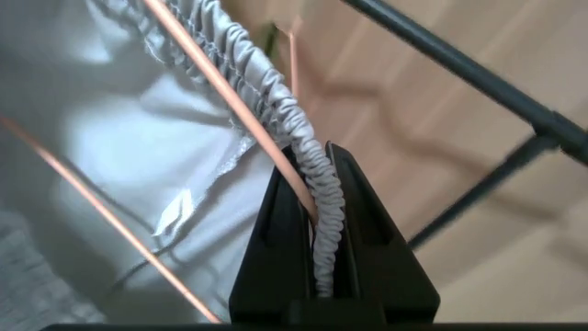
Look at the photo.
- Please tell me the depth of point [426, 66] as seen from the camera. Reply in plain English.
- Point [426, 66] sits 45.0 cm from the camera.
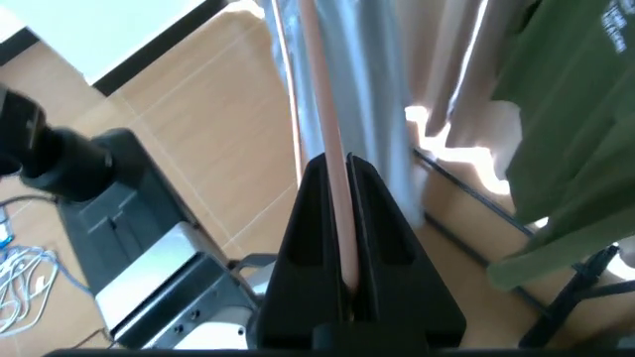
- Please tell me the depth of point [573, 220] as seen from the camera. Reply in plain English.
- Point [573, 220] sits 40.7 cm from the camera.
